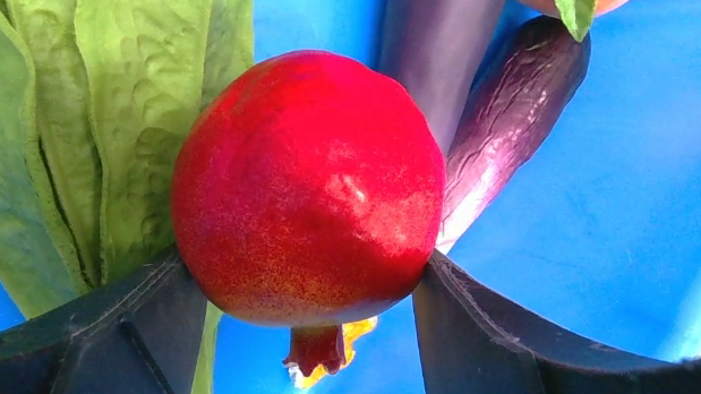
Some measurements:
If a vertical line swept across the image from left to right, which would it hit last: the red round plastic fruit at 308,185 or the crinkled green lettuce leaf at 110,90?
The red round plastic fruit.
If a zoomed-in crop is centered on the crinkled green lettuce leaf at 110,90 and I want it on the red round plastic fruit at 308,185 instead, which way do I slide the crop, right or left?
Right.
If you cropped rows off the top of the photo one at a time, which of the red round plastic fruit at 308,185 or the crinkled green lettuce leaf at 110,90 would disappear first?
The crinkled green lettuce leaf.
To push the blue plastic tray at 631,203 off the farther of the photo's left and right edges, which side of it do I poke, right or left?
Right.
